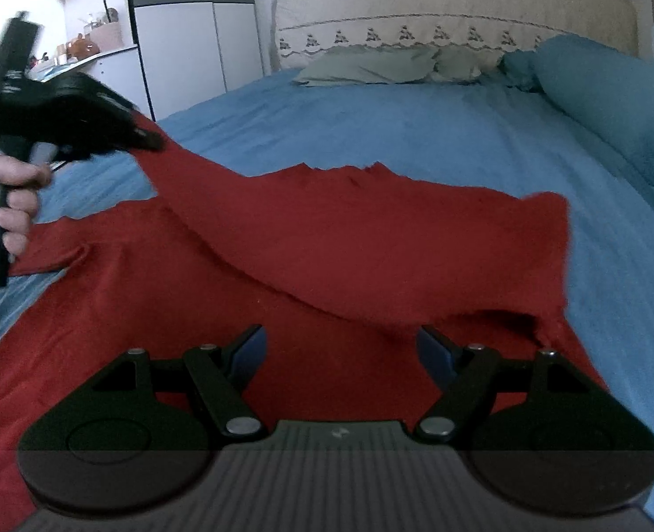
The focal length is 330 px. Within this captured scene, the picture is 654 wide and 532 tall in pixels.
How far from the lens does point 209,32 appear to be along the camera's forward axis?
120.8 cm

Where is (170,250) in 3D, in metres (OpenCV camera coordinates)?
(-0.135, -0.013, 0.263)

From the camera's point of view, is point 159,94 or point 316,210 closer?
point 316,210

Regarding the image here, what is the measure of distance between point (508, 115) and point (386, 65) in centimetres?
58.9

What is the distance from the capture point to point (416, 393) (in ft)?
0.465

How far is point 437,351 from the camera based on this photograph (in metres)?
0.104

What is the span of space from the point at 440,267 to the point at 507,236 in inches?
2.71

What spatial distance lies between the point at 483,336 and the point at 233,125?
2.252 feet

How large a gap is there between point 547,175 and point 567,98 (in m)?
0.489

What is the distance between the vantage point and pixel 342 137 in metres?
0.489

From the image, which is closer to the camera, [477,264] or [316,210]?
[477,264]

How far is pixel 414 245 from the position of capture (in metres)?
0.228

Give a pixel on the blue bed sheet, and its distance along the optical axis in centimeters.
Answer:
(378, 121), 55.9 centimeters

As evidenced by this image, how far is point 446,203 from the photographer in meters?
0.272

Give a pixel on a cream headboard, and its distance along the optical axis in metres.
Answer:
(445,19), 1.125 metres

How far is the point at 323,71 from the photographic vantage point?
3.513 feet

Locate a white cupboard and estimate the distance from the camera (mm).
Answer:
(193,46), 1148 mm

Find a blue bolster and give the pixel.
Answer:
(600, 95)

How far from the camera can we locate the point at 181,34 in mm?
1066

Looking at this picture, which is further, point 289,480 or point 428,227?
point 428,227

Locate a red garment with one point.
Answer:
(316, 244)

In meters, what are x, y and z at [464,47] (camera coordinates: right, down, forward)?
(0.610, -0.989, 1.159)
